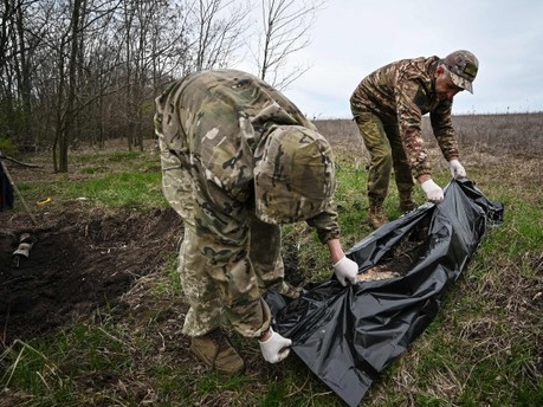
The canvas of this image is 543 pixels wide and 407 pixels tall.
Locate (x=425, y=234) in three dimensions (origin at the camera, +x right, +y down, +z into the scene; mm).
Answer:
(1064, 216, 2551)

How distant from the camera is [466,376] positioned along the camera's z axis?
5.59 feet

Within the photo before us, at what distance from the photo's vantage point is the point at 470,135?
40.2ft

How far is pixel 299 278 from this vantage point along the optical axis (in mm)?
2799

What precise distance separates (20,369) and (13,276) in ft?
5.58

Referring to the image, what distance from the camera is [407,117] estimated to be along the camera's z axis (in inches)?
110

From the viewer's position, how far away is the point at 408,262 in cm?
238

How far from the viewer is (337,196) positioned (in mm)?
4449

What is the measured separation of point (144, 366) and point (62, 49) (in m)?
8.57

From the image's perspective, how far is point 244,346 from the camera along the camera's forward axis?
2.11 meters

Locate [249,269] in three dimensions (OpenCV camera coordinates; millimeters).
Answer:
(-93, 282, 1646)

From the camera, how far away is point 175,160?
2.02 m

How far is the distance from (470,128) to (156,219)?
15.6 meters

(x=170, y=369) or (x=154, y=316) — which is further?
(x=154, y=316)

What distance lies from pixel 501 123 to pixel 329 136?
8644 mm

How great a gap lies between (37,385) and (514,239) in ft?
9.77

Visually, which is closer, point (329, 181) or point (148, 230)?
point (329, 181)

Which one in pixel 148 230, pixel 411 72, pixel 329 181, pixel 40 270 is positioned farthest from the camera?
pixel 148 230

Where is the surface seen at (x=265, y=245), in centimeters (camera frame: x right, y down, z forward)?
(-3, 25, 229)

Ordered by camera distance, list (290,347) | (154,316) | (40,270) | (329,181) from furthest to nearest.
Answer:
(40,270)
(154,316)
(290,347)
(329,181)

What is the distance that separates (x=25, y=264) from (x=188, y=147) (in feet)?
9.20

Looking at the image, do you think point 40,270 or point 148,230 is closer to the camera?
point 40,270

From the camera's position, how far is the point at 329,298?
2.00 metres
